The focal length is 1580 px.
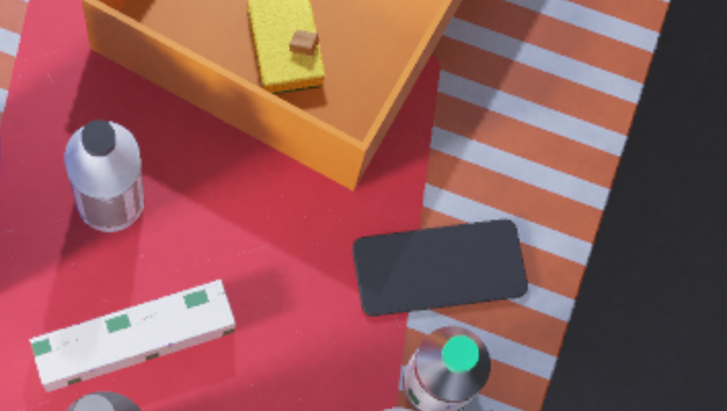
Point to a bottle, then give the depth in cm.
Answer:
[105,175], 137.8 cm

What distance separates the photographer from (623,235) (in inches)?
94.13

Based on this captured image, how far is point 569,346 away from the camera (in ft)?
7.657

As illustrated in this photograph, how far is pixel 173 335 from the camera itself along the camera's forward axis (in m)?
1.448

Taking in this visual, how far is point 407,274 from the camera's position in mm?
1521

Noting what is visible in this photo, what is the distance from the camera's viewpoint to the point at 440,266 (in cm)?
152.6
